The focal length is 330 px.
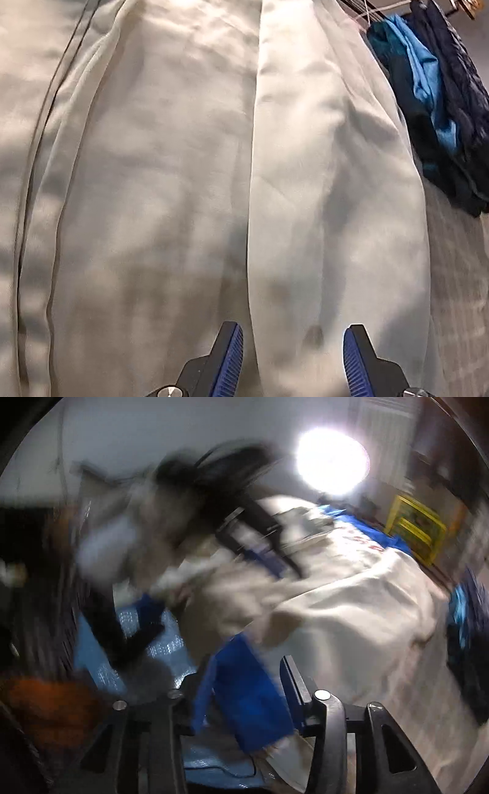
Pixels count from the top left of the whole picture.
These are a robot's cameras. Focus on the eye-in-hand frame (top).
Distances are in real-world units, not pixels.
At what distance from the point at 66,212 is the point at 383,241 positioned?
0.175 m

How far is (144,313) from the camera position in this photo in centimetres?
13.1

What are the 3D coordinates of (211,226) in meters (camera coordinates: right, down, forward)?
(-0.017, 0.014, 0.168)

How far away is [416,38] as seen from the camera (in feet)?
1.381

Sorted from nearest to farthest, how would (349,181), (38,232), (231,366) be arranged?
1. (231,366)
2. (38,232)
3. (349,181)

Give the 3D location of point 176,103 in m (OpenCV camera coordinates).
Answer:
(-0.041, -0.057, 0.190)

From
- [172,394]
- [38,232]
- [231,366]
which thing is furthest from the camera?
[38,232]

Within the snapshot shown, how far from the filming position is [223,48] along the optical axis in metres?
0.238

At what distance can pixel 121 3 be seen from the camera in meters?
0.199

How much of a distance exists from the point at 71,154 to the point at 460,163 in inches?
16.46

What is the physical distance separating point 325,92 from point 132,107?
0.126 m

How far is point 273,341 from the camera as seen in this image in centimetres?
14.0

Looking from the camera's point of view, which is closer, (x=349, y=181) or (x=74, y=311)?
(x=74, y=311)

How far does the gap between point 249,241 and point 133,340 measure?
0.075 metres

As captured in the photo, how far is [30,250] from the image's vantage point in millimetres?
114

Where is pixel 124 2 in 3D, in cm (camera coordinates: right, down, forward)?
(-9.1, -14.6, 20.2)

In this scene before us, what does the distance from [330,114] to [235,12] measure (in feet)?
0.486

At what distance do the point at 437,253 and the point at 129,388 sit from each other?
12.86 inches

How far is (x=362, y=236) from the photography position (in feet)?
0.606

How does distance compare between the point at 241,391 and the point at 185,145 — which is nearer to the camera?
the point at 241,391

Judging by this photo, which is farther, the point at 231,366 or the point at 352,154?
the point at 352,154

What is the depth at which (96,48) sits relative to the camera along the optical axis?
0.566 feet

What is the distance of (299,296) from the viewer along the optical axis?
0.152 metres
